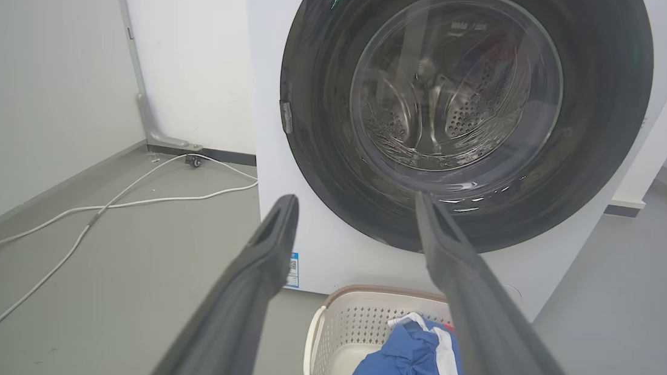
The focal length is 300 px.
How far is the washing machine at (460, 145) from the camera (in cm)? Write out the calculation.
Physical span ≈ 55.9 cm
Endpoints: (257, 145), (632, 145)
Apparent span = 632 - 257 = 375 px
Depth = focal length * physical span / apparent span = 300 * 55.9 / 375 = 44.7 cm
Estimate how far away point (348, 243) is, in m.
0.59
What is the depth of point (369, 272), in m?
0.62
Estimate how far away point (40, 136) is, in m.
0.76
